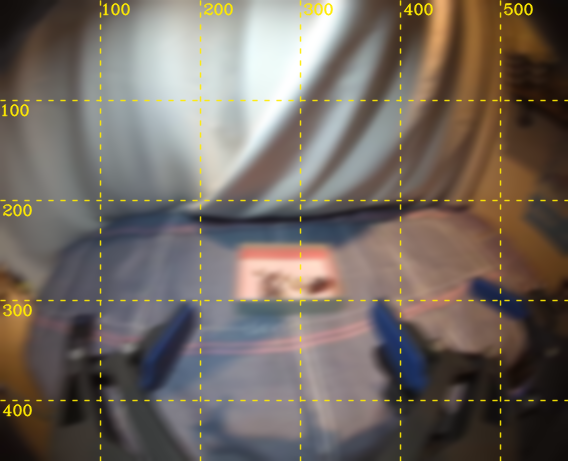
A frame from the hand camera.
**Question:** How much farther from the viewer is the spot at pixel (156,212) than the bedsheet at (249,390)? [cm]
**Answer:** That's about 34.0cm.

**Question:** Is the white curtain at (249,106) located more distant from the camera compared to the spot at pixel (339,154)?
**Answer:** No

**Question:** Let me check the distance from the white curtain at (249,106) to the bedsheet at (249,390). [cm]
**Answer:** roughly 48.1cm

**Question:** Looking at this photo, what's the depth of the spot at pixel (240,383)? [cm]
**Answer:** Looks like 26.5cm.

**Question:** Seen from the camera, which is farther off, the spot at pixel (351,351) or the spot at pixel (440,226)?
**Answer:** The spot at pixel (440,226) is deeper.

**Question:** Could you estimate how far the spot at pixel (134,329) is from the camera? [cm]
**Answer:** 30.7cm from the camera.

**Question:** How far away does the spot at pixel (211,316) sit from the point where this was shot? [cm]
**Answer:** It's about 35.8cm away.

